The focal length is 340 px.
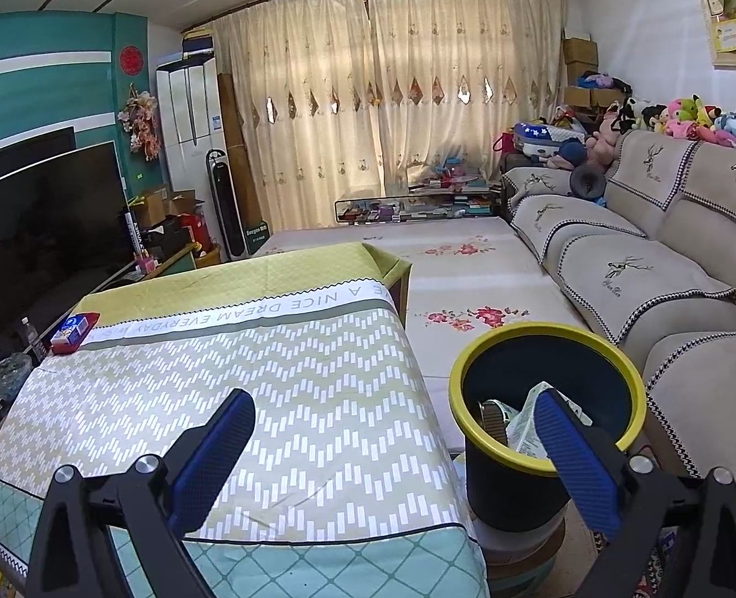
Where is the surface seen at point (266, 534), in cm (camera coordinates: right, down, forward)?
(-7.2, 15.8, 18.2)

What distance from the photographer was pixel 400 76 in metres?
2.354

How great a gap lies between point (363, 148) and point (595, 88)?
195.8 cm

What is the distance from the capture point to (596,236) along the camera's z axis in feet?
3.875

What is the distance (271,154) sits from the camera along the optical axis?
2.728 metres

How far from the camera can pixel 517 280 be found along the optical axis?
1.523 metres

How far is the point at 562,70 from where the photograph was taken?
6.640 feet

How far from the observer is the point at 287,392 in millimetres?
307

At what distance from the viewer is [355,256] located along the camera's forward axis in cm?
53.9

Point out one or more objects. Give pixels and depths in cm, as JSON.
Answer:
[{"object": "beige sofa", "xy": [674, 280], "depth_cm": 75.8}]

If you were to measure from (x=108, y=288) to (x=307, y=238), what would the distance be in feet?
4.898

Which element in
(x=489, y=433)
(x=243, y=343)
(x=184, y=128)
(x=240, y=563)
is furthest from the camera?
(x=184, y=128)

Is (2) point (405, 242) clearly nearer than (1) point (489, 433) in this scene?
No

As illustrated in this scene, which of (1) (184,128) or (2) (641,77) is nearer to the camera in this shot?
(2) (641,77)

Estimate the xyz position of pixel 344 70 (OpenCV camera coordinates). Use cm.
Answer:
(-23.3, -189.5, 236.2)

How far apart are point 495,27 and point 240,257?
111.40 inches

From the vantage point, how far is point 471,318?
4.246ft

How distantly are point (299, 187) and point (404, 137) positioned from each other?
1.014 meters
